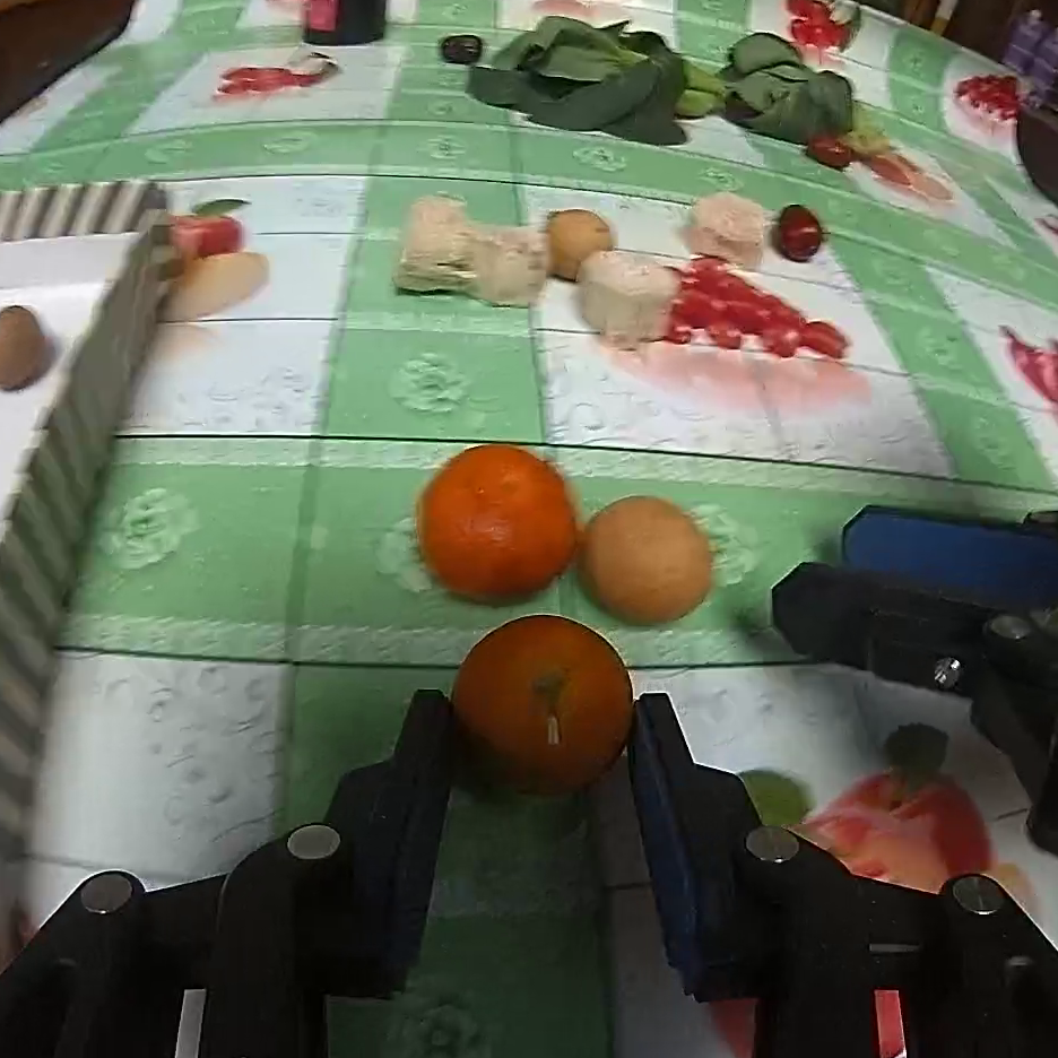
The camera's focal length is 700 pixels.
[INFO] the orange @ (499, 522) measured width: 3.1 cm.
